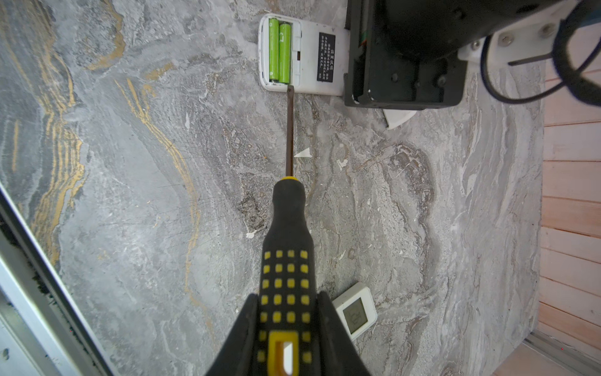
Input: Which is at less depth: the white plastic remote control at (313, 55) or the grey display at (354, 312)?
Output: white plastic remote control
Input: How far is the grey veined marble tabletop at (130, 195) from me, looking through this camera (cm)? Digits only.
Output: 16.8
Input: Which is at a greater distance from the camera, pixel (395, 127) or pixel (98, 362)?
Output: pixel (395, 127)
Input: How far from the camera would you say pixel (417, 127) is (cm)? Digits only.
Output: 27.2
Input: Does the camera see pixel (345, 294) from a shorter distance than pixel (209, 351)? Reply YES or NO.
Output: NO
